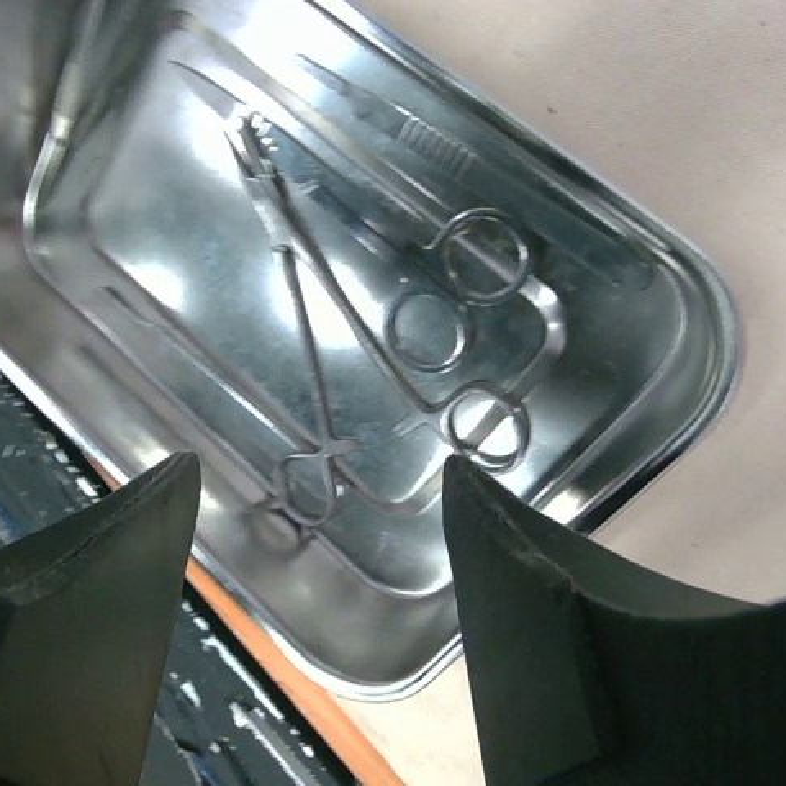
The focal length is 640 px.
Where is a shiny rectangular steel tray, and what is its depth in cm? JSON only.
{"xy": [189, 195], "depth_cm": 22.5}
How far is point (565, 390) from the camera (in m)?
0.18
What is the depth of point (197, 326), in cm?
23.7
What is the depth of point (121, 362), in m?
0.25
